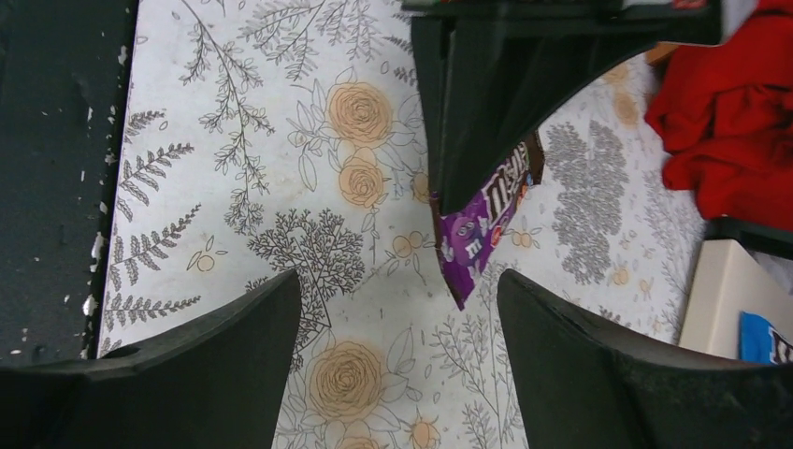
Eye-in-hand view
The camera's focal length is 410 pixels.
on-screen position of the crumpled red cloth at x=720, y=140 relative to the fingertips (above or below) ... above
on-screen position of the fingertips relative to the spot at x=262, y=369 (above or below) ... above
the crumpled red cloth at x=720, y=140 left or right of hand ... right
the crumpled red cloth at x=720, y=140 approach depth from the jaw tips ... 17.9 centimetres
